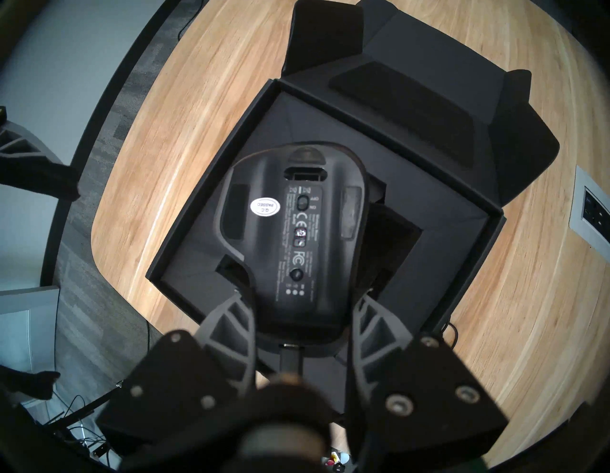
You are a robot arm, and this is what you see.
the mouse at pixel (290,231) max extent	3.8in.
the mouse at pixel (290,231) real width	2.7in.
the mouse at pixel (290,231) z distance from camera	4.4in.
